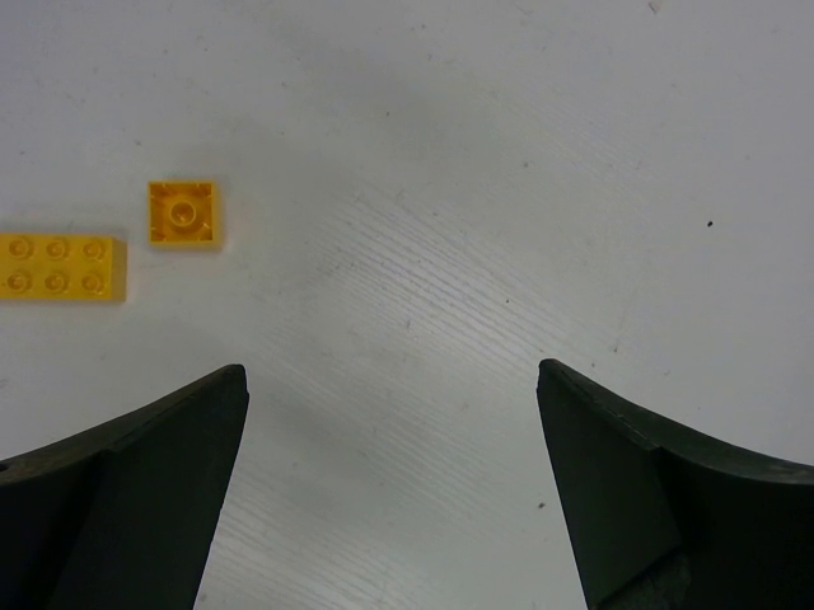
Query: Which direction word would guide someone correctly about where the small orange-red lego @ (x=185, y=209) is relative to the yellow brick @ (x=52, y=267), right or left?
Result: Right.
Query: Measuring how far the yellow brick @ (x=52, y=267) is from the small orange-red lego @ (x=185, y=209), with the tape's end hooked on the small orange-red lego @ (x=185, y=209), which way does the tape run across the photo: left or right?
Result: Left.
